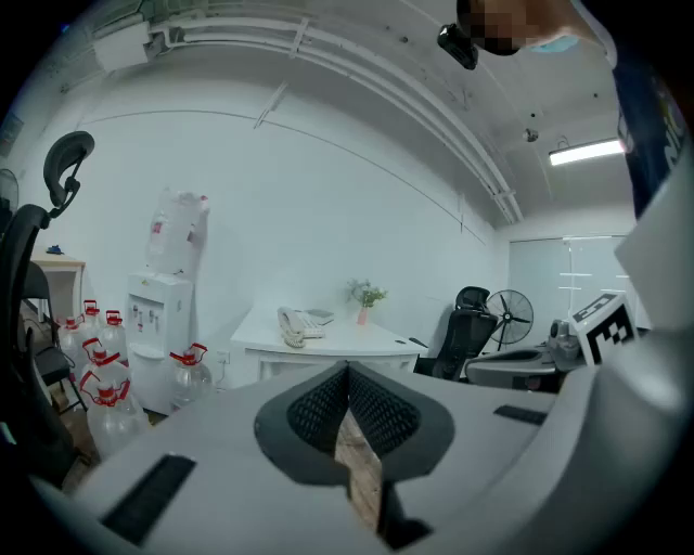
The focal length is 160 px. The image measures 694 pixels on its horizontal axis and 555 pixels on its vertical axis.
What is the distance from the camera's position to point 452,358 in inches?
44.86

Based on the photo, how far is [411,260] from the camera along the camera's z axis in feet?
5.00

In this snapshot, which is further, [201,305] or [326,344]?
[201,305]

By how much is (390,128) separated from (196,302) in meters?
2.48

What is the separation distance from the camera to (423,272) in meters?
1.60

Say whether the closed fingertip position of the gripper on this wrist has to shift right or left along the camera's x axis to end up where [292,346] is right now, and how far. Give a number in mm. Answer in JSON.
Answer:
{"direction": "left", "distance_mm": 184}

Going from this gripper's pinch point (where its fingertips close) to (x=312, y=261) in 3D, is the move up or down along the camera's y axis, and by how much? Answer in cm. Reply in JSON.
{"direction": "up", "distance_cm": 17.0}

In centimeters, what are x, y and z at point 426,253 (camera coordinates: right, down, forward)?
(86.3, -26.4, 161.6)

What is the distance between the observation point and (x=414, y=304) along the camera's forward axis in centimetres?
155.4

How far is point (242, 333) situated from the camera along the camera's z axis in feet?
1.68

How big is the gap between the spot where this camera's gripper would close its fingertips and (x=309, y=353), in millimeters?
501

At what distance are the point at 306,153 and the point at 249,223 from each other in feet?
2.39

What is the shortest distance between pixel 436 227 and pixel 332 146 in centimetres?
137.4

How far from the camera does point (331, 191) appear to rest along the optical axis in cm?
119.7

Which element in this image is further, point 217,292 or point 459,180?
point 459,180

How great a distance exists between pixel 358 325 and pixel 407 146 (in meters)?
2.02

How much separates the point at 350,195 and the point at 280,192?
556mm

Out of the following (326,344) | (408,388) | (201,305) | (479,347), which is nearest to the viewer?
(408,388)

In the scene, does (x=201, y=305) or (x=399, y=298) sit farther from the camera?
(x=399, y=298)

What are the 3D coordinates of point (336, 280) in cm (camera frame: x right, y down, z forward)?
(-6.2, 1.6, 122.5)

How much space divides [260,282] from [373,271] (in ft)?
2.84

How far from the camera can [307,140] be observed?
43.64 inches

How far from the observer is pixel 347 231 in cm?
125.4

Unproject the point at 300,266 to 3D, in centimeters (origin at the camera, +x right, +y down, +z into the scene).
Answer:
(-30.7, -8.3, 111.9)

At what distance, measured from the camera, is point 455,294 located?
1.86m

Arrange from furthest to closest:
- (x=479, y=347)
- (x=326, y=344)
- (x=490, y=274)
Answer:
(x=490, y=274)
(x=479, y=347)
(x=326, y=344)

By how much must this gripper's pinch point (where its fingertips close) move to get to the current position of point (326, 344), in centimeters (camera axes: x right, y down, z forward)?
(-8.0, 21.2, 51.9)
